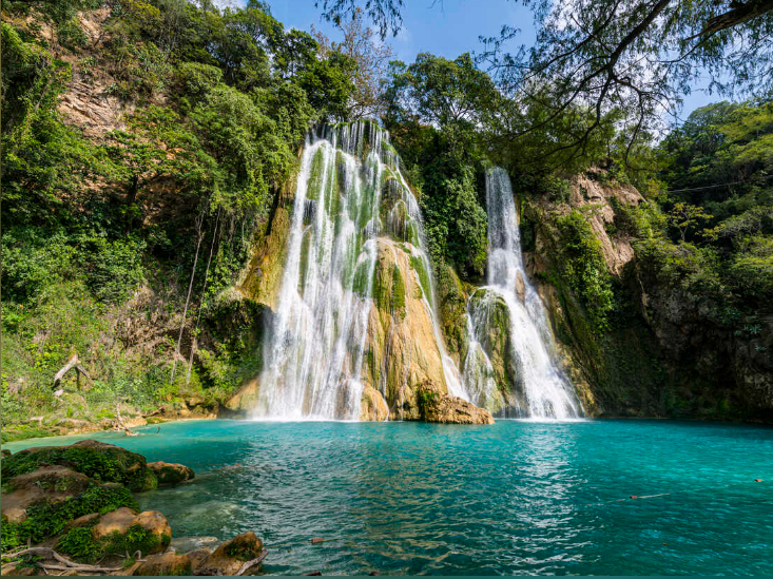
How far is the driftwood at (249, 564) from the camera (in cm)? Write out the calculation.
Opposite edges: (234, 575), (268, 552)
Physical span ~ 36.0 cm
Span in pixels = sqrt((268 - 234)**2 + (575 - 552)**2) = 41 px
Focal length ~ 370 px
Distance = focal length * physical span / span in pixels = 370 * 36.0 / 41 = 324.9 cm
